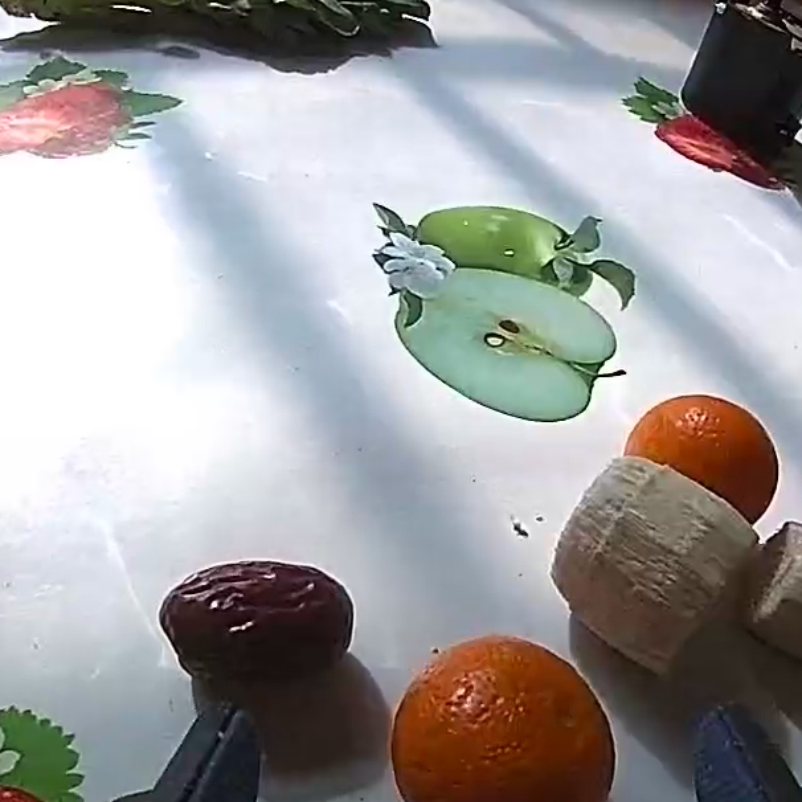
To reach the small date, does the tangerine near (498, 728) need to go left or right, judging by the image?
Answer: left
Quick check: is the small date too wide for fingers that open to 3 cm? Write 1 for yes and 0 for no.
Answer: 0
